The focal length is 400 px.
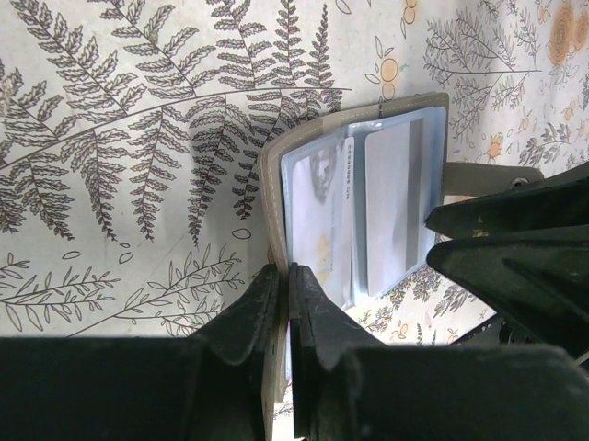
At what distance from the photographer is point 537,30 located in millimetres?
285

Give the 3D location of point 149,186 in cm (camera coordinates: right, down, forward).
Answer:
(-4.9, -1.1, 13.4)

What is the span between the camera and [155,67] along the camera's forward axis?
4.97 inches

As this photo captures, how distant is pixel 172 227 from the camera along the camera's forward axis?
0.465ft

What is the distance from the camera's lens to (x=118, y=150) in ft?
0.41

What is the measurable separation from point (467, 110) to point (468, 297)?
14.7 cm

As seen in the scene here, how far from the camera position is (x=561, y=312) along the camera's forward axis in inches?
7.20

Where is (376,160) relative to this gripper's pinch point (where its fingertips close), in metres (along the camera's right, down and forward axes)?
(0.042, -0.048, 0.036)

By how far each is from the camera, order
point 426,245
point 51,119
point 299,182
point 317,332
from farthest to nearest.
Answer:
point 426,245 > point 299,182 > point 51,119 > point 317,332

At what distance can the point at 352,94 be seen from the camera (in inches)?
7.20

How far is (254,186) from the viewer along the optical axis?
16.0 centimetres

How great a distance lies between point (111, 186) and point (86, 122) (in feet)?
0.07

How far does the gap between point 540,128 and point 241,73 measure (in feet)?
0.94

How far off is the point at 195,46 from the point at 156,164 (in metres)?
0.04

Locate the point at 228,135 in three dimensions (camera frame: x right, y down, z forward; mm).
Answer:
(-25, -32, 148)

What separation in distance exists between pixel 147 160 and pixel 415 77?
14.8 centimetres

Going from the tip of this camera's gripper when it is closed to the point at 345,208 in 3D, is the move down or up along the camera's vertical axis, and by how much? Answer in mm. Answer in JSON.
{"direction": "up", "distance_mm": 26}

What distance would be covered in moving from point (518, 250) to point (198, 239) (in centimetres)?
13.9

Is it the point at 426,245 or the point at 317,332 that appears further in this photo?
the point at 426,245

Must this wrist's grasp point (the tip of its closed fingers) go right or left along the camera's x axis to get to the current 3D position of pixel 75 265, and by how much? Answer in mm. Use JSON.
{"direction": "left", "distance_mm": 66}

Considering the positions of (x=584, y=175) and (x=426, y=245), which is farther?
(x=426, y=245)

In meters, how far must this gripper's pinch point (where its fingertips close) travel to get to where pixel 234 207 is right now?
0.03

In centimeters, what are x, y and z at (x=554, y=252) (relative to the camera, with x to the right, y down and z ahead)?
(11.2, 1.4, 17.0)

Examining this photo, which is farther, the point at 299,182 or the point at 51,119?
the point at 299,182

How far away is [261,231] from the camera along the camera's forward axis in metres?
0.17

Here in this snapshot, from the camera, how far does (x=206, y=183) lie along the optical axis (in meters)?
0.15

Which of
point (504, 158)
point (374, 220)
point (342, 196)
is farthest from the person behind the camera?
point (504, 158)
